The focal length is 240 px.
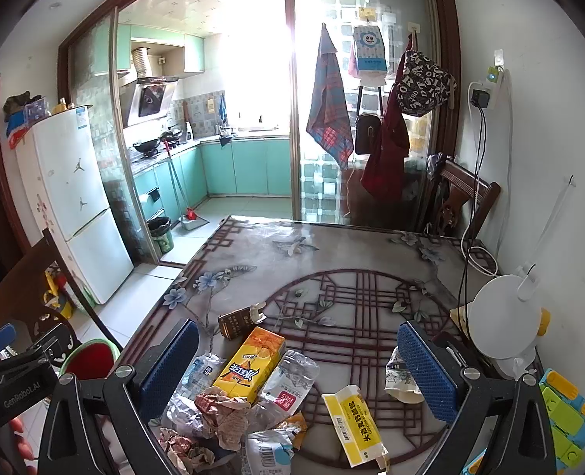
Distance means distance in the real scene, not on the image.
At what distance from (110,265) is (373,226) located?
1918mm

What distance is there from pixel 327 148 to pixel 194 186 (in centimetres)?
207.0

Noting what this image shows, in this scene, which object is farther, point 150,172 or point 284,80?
point 284,80

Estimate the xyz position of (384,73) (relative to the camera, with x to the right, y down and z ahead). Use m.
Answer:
(0.370, -0.678, 0.760)

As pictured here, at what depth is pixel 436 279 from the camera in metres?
0.514

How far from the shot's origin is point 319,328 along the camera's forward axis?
42.1 cm

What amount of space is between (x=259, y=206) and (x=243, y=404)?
8.325 feet

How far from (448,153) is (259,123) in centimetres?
243.2

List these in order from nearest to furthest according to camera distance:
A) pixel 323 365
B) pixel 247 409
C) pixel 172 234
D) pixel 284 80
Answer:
pixel 247 409
pixel 323 365
pixel 172 234
pixel 284 80

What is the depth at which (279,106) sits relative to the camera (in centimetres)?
271.5

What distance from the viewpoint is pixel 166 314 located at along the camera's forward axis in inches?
17.80

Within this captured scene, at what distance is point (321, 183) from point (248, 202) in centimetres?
169.5

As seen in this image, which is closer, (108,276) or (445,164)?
(445,164)

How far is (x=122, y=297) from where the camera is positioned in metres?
1.486

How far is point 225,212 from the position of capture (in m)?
2.608

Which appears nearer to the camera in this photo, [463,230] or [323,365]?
[323,365]

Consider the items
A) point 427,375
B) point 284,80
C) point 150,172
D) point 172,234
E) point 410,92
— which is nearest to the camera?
point 427,375

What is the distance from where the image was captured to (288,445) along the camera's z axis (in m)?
0.205

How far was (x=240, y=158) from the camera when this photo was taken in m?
2.684

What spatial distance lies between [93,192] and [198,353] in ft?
5.414

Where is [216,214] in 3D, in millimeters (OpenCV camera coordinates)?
(-848, -263, 2573)

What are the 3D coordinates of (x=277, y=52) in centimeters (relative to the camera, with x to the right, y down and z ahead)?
(-18.5, -230.4, 232.4)

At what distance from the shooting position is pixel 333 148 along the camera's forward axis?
107.3cm
